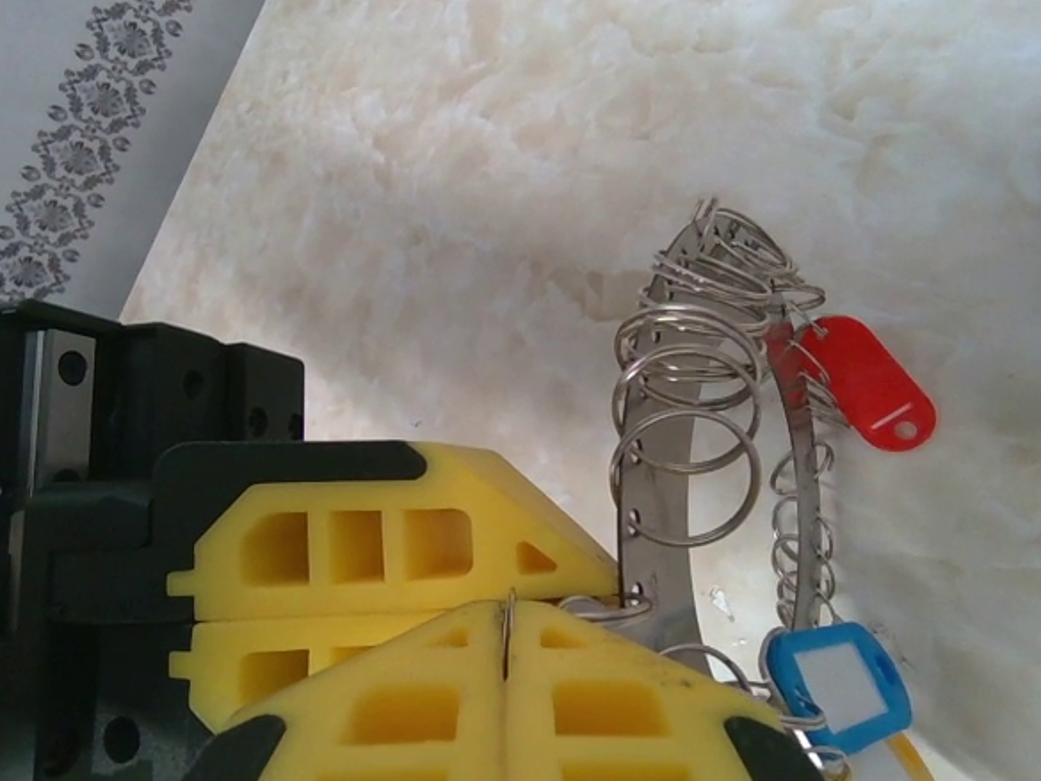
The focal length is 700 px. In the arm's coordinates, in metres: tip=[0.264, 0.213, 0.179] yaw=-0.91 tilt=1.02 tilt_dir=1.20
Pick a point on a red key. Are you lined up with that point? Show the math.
Red key: at (860, 386)
Where the gripper would land, going straight down: (852, 641)
Error right in the picture ≈ 0.022 m
Error up in the picture ≈ 0.072 m
Picture right, in the arm's axes = (cos(yaw), sin(yaw)) = (cos(-0.91), sin(-0.91)) = (0.614, -0.790)
Picture up, in the arm's axes = (-sin(yaw), cos(yaw)) = (0.790, 0.614)
Move = error right * picture right + error up * picture up = 0.022 * (0.614, -0.790) + 0.072 * (0.790, 0.614) = (0.070, 0.027) m
Target = tip + move = (0.264, 0.213) + (0.070, 0.027) = (0.334, 0.240) m
Length of the move = sqrt(0.070^2 + 0.027^2) = 0.075 m
Lined up (within 0.02 m)? 0.075 >= 0.02, so no
